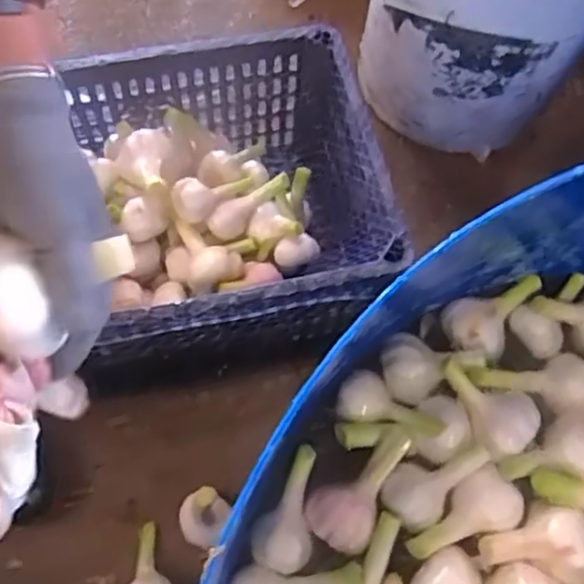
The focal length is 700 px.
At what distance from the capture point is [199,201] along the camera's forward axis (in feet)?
2.438

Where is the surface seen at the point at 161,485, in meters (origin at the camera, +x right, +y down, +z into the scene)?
(-0.144, 0.208, 0.778)

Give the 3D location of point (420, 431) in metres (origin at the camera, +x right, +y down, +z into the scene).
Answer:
(0.099, 0.107, 0.563)

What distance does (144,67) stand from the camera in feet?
2.426

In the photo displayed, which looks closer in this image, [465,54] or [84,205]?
[84,205]

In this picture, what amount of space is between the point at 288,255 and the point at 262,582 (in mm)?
357

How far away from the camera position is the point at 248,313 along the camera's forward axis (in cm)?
65.1

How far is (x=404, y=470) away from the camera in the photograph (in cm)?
55.9

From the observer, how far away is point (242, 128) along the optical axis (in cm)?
86.1

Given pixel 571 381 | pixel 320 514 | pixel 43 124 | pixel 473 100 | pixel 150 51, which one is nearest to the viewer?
pixel 43 124

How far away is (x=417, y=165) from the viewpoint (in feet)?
3.060

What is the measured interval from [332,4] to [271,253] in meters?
0.549

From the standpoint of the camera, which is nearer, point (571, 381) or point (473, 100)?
point (571, 381)

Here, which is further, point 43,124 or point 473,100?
point 473,100

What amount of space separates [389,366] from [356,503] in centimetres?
11.3

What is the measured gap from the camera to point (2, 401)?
1.000 ft

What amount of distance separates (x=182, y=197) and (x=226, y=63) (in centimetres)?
15.8

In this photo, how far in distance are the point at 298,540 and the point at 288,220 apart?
35.6 cm

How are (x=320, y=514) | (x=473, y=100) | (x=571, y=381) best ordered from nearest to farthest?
1. (x=320, y=514)
2. (x=571, y=381)
3. (x=473, y=100)

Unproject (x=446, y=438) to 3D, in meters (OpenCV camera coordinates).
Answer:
(0.121, 0.114, 0.572)

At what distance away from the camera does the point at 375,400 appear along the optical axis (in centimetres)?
57.9

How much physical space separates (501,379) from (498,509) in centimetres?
9.9

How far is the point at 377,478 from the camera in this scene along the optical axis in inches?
21.61
